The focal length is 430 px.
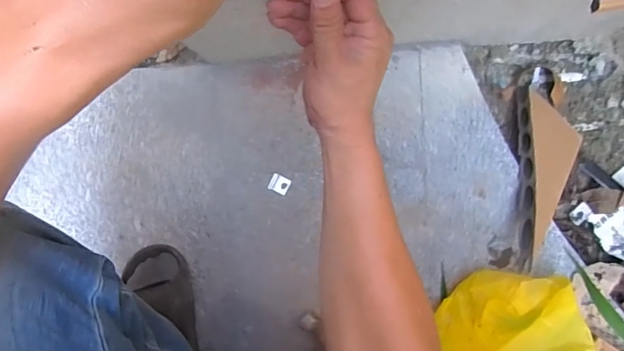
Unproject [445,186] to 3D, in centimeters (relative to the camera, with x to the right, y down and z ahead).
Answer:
(19.1, 1.6, 64.0)

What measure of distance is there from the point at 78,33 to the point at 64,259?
0.225m

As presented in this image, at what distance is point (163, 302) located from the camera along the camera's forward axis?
23.99 inches

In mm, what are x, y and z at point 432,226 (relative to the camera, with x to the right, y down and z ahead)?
(172, 74, 641)

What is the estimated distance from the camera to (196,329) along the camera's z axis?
0.660 metres

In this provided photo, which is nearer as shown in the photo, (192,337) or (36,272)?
(36,272)

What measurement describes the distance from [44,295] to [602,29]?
2.399 feet

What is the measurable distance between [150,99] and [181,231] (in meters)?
0.212

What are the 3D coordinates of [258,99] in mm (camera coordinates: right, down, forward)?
(-81, -112, 637)

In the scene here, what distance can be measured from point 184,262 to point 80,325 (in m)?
0.344

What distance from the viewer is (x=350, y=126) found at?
35.8 centimetres

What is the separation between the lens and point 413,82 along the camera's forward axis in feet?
2.073

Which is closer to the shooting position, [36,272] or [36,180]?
[36,272]

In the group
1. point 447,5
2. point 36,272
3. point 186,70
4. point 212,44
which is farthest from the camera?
point 186,70

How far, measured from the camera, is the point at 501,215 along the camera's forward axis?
25.08 inches

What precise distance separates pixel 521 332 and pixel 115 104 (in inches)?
25.65

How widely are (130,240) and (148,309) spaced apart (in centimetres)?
18.8

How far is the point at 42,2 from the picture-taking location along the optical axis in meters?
0.151

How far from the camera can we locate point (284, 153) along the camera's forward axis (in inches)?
25.30

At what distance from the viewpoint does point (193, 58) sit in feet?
2.284

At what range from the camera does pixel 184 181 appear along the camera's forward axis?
0.659 meters

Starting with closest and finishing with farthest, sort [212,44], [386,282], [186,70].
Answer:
1. [386,282]
2. [212,44]
3. [186,70]

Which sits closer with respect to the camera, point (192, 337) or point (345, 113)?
point (345, 113)
